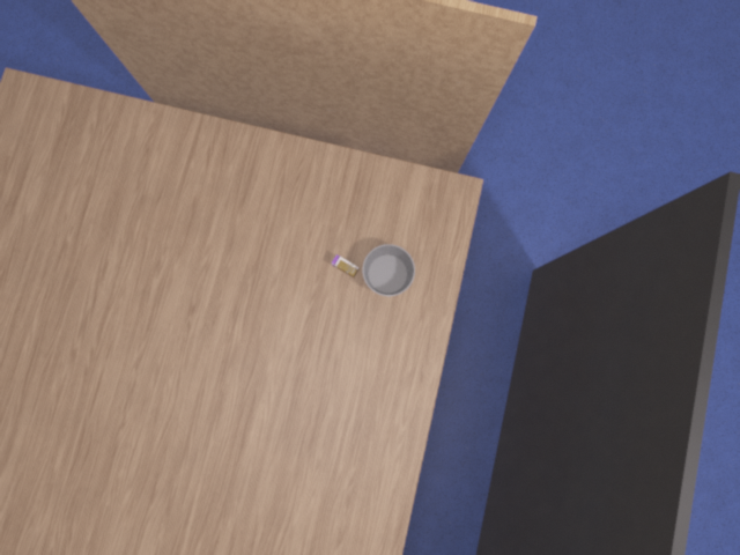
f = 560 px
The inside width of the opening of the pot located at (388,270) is 9.9 cm.
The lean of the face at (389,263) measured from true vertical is 89°.
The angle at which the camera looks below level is 82°.
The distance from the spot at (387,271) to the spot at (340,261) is 10.3 cm.
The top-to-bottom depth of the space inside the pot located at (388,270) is 5.3 cm.
